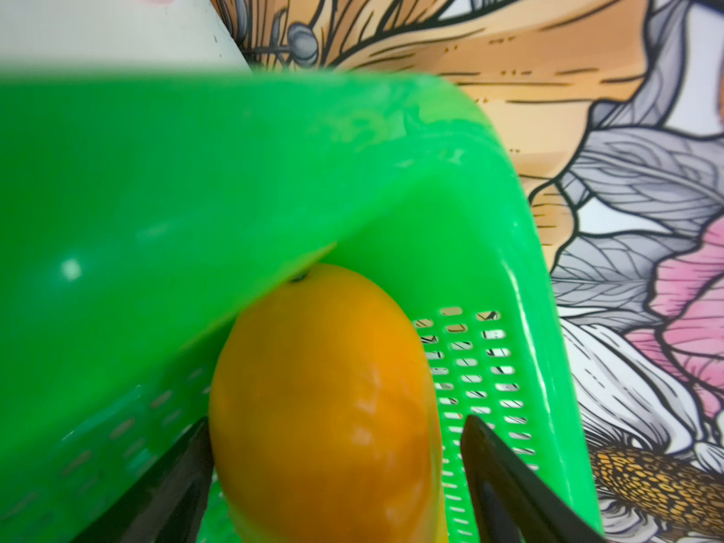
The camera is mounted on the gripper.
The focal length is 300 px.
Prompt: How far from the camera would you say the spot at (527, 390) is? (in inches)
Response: About 4.5 inches from the camera.

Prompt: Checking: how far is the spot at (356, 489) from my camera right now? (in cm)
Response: Depth: 7.0 centimetres.

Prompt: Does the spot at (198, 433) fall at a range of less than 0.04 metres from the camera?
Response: nope

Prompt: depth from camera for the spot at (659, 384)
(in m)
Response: The spot at (659, 384) sits about 0.171 metres away.

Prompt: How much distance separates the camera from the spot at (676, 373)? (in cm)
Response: The depth is 16.2 centimetres.

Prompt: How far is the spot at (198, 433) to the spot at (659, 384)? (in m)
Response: Approximately 0.219 metres.

